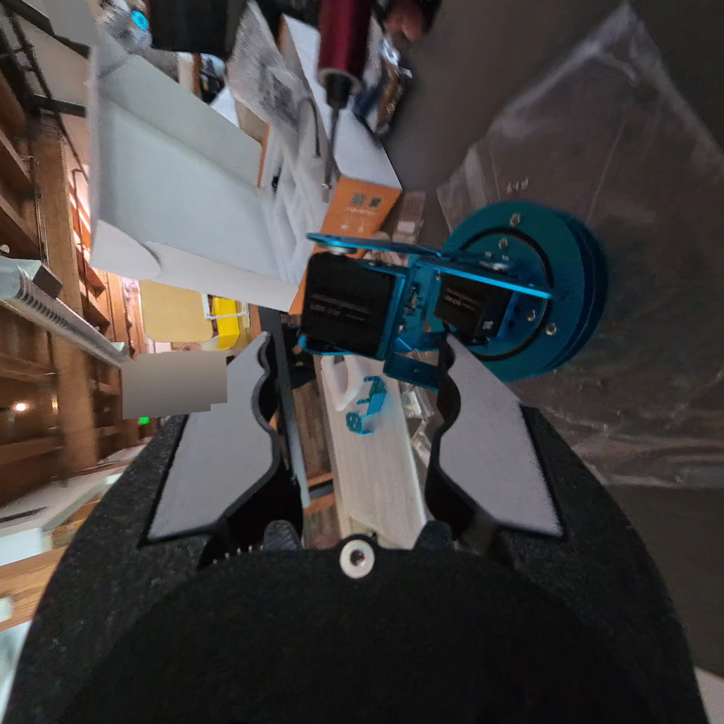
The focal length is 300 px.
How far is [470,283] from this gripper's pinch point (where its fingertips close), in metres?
0.09

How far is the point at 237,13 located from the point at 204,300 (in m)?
1.57

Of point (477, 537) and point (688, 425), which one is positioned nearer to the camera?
point (477, 537)

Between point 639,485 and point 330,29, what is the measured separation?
1.005ft

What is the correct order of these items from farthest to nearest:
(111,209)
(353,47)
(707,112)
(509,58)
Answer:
(111,209) > (509,58) > (707,112) > (353,47)

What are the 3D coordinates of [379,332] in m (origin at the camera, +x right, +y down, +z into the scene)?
(0.008, -0.014, 0.144)

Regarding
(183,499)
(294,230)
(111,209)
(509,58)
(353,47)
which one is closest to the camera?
(183,499)

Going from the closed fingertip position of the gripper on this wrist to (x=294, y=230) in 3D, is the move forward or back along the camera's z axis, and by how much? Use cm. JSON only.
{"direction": "forward", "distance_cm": 39.3}

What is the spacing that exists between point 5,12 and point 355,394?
833.5 cm

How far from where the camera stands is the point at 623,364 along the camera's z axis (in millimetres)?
209

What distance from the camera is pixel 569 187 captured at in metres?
0.23

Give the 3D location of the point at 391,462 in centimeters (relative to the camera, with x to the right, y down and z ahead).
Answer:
(4.6, 15.6, 47.1)

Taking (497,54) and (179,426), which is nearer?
(179,426)

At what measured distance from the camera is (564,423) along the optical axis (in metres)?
0.25

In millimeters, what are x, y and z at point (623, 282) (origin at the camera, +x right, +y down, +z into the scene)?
(176, -54, 204)

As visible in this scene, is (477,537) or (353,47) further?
(353,47)

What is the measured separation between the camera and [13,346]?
16.151 ft

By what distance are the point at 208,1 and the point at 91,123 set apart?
6.235 ft

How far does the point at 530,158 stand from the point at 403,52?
24.4cm

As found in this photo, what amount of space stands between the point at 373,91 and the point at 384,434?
1.515ft

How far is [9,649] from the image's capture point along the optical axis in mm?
2487

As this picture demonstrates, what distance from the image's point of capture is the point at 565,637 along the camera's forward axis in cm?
4.3

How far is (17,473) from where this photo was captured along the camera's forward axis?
4569 mm

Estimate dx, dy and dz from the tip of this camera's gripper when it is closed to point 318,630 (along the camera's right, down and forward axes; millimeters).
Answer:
(-6, 53, -109)

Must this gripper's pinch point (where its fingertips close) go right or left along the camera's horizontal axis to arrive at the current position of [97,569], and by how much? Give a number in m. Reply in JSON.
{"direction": "left", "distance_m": 0.046}

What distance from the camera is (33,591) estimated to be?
1.78 metres

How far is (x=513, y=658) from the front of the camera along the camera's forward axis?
41 mm
